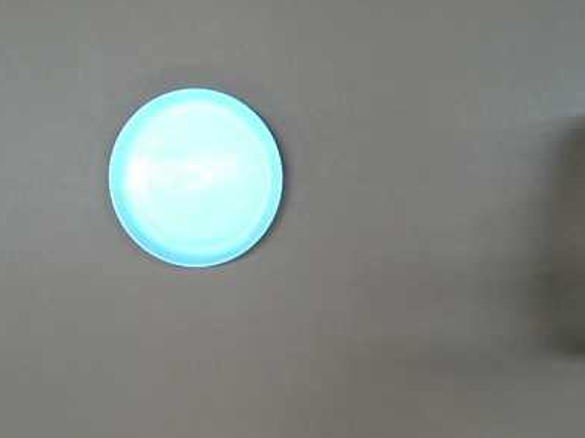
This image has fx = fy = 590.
**Question:** The light blue plate at 194,164 width?
**Answer:** Just about 18.5 cm.

**Question:** Find the depth of the light blue plate at 194,164.
**Answer:** Close to 62.8 cm.

